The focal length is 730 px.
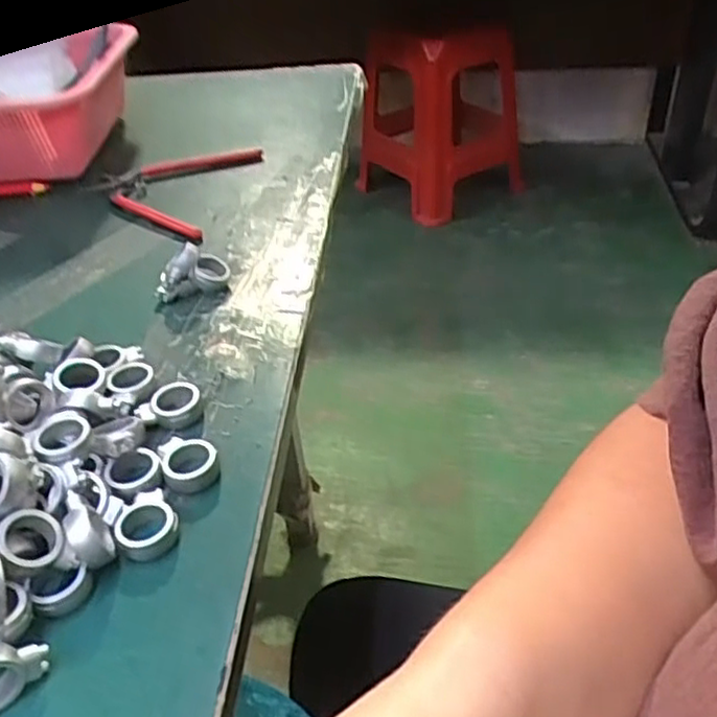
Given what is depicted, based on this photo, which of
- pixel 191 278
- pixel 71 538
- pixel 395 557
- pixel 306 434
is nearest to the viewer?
pixel 71 538

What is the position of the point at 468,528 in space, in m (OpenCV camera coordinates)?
(0.181, 0.279, 1.197)

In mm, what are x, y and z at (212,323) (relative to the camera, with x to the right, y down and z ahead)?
(-87, -21, 435)

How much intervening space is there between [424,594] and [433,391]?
93.0 centimetres

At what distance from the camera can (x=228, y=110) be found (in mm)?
691

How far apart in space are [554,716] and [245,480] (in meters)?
0.179

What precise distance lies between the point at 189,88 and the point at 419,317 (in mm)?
1016

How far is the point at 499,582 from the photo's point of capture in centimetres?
22.6

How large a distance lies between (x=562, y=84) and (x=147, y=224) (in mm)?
1778

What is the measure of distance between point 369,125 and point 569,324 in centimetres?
65.5

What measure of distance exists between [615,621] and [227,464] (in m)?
0.191

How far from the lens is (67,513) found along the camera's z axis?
0.306 metres

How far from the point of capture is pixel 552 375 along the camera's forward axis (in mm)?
1507

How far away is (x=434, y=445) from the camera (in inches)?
52.23

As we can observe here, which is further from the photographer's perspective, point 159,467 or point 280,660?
point 280,660

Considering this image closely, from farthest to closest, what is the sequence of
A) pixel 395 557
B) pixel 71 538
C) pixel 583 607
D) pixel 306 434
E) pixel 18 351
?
1. pixel 306 434
2. pixel 395 557
3. pixel 18 351
4. pixel 71 538
5. pixel 583 607

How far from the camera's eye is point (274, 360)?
0.408 m

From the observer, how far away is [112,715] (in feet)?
0.844

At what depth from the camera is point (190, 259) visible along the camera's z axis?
1.486ft

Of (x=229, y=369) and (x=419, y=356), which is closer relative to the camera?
(x=229, y=369)

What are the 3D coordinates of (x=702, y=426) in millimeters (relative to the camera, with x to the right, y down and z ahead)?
(123, 24, 260)

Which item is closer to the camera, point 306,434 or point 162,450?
point 162,450

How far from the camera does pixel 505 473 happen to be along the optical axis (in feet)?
4.196
